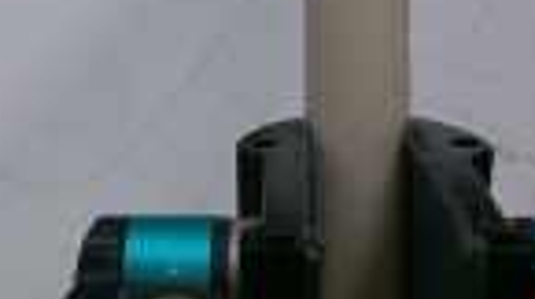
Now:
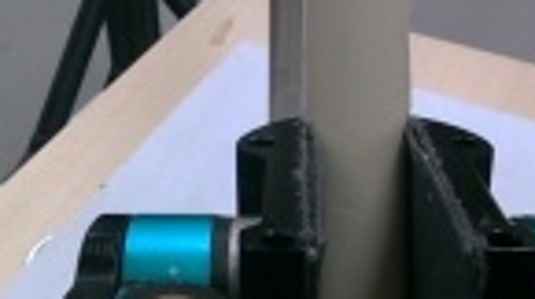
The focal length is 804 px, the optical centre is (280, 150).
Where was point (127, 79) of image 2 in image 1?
out of view
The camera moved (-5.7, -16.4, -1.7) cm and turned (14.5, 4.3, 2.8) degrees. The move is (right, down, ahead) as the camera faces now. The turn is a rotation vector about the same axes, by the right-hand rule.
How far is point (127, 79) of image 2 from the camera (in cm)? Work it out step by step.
Same point in image 1: out of view, so can't triangulate
Depth ≈ 63.7 cm
